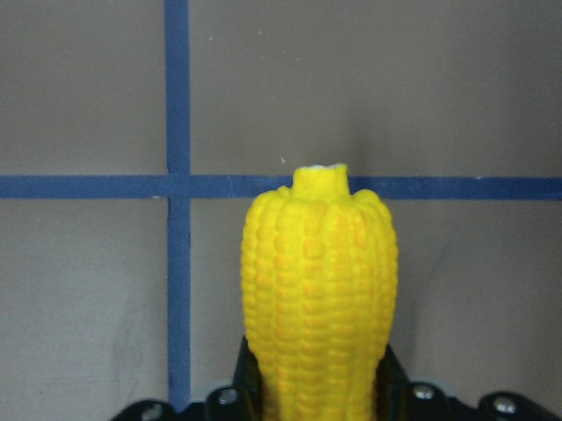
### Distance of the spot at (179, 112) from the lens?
6.7 inches

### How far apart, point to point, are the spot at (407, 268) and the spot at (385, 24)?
4.1 inches

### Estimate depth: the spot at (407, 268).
7.0 inches

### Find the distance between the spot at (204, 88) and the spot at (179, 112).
0.6 inches

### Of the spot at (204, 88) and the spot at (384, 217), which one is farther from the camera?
The spot at (204, 88)

